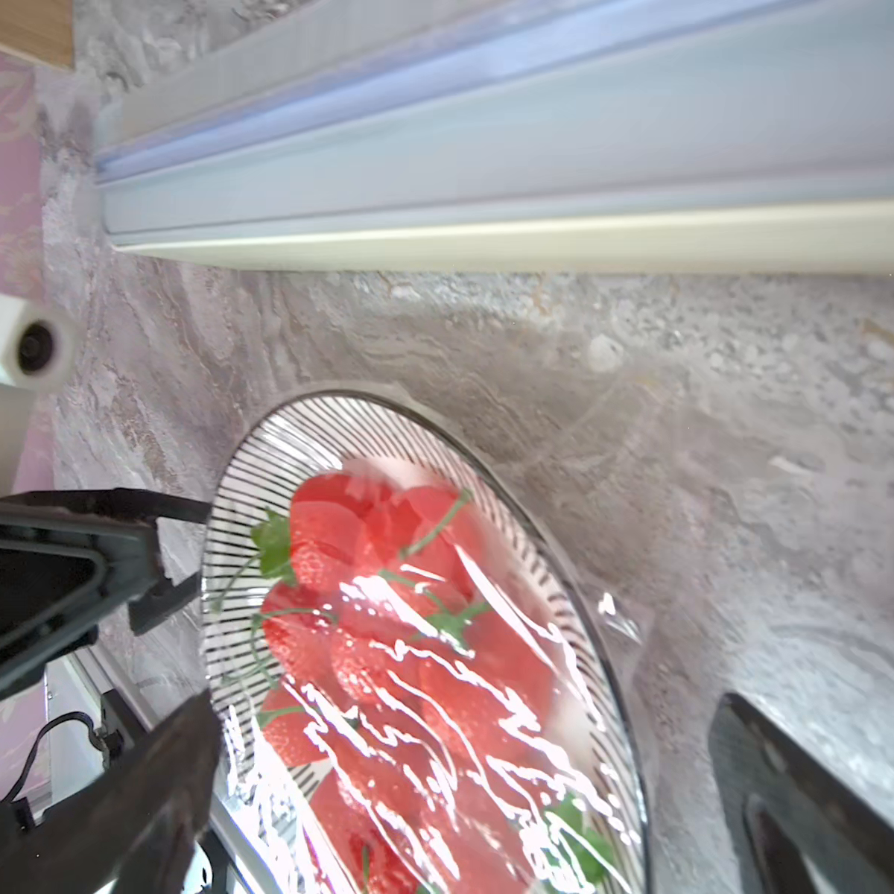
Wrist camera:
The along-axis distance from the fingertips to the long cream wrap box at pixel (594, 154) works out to 3.0cm.
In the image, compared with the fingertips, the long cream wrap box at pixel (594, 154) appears higher.
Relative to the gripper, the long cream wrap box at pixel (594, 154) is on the right.
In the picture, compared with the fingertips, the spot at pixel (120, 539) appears higher.
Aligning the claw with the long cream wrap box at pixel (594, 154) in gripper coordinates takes 2.1cm to the right and 9.0cm up.
